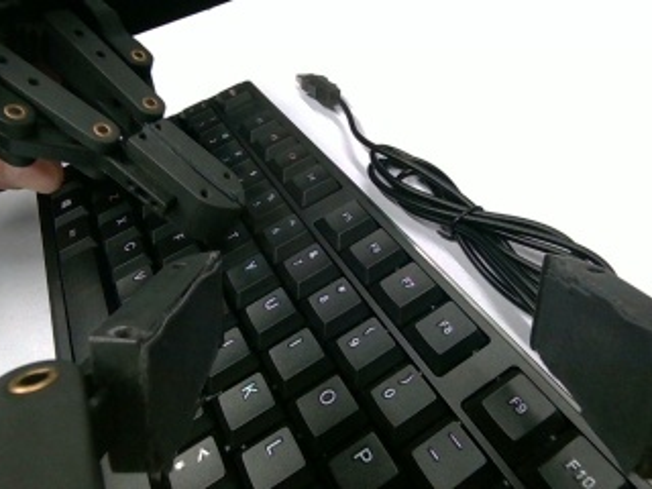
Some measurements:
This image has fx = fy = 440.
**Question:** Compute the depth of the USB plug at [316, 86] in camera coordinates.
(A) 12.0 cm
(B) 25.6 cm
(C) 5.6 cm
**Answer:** (B)

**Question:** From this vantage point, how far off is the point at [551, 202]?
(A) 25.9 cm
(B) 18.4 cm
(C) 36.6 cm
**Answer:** (B)

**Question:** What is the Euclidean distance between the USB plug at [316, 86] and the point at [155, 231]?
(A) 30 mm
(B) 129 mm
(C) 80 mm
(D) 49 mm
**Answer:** (B)

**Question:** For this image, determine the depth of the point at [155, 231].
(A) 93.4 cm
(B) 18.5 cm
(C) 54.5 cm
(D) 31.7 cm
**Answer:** (B)

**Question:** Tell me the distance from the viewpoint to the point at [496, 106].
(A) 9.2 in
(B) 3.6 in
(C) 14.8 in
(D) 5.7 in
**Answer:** (A)

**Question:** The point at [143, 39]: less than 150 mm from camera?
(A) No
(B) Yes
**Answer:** (A)

